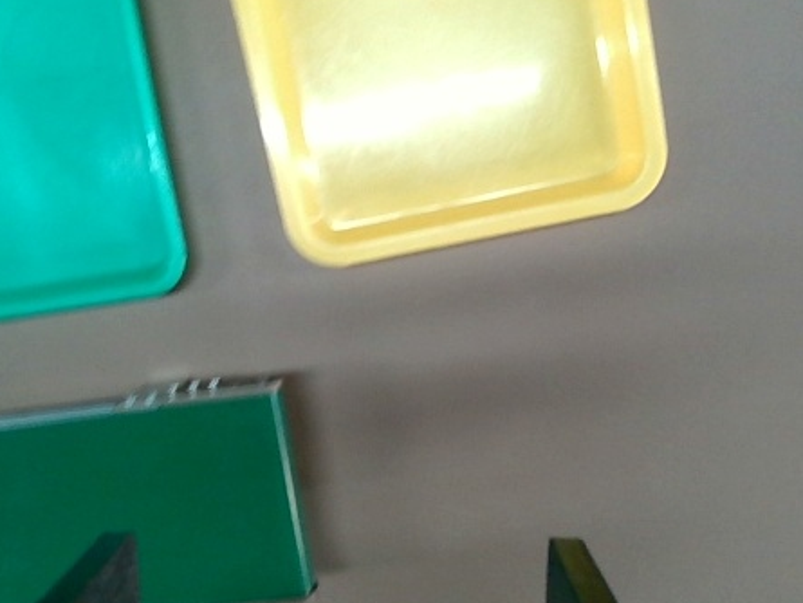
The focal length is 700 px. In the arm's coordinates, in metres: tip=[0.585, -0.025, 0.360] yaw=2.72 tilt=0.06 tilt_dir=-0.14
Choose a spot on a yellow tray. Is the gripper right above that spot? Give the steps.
Yellow tray: pixel (446, 31)
Where the gripper would land: (403, 317)
Error right in the picture ≈ 0.032 m
Error up in the picture ≈ 0.203 m
Picture right, in the arm's axes = (cos(yaw), sin(yaw)) = (cos(2.72), sin(2.72)) = (-0.912, 0.409)
Picture up, in the arm's axes = (-sin(yaw), cos(yaw)) = (-0.409, -0.912)
Move = error right · picture right + error up · picture up = 0.032 · (-0.912, 0.409) + 0.203 · (-0.409, -0.912) = (-0.112, -0.172) m
Goal = tip + move = (0.585, -0.025) + (-0.112, -0.172) = (0.473, -0.197) m
Length of the move = √((-0.112)² + (-0.172)²) = 0.205 m
Lined up (within 0.02 m)? 0.205 ≥ 0.02, so no
